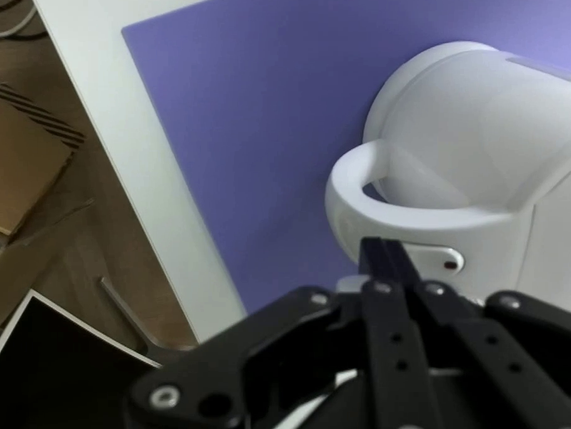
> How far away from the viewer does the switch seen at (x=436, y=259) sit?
Around 193 millimetres
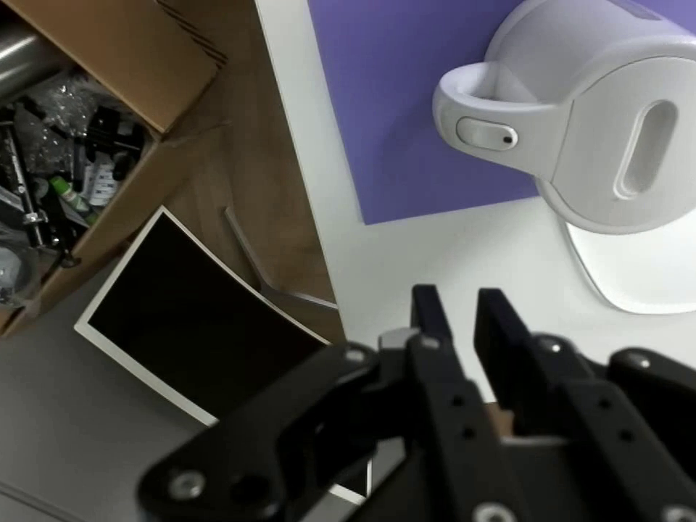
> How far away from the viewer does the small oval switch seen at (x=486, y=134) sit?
Around 319 millimetres
